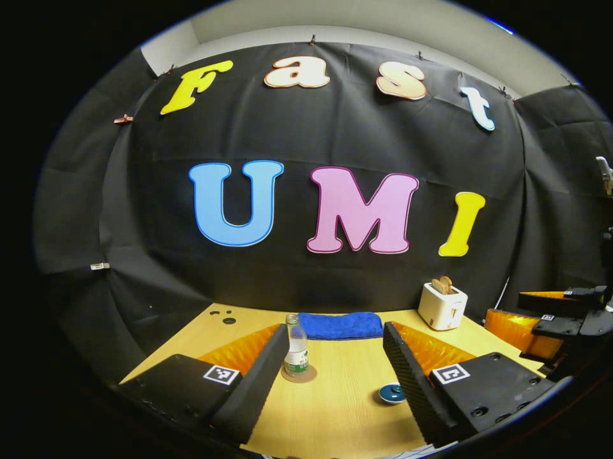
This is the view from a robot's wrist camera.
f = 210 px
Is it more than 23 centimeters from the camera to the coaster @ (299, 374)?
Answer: Yep
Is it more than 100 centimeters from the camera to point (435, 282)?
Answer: Nope
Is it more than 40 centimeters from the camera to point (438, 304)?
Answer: Yep
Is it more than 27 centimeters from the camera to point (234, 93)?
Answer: Yep
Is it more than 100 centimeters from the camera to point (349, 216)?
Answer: Nope
